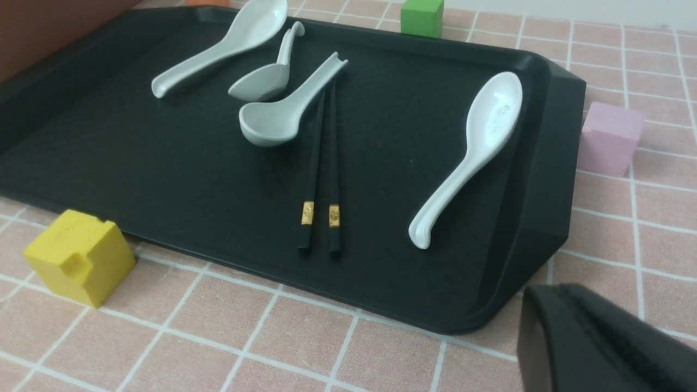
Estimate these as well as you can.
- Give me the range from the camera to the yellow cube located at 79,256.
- 26.9 centimetres
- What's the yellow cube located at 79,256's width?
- 5.0 centimetres
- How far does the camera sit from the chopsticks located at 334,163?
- 36.1 centimetres
